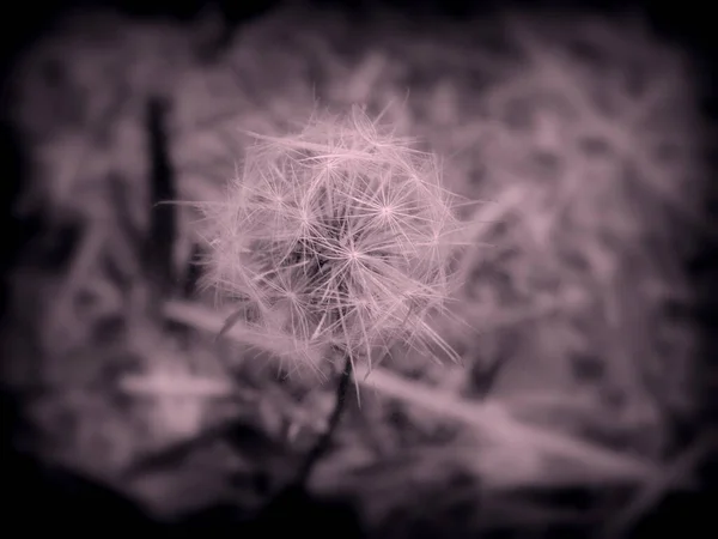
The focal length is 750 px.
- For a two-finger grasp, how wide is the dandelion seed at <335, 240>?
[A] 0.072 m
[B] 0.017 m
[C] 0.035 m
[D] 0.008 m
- C
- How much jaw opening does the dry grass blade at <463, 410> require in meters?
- 0.004 m.
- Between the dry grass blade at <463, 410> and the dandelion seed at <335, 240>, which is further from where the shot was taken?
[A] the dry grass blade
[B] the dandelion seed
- A
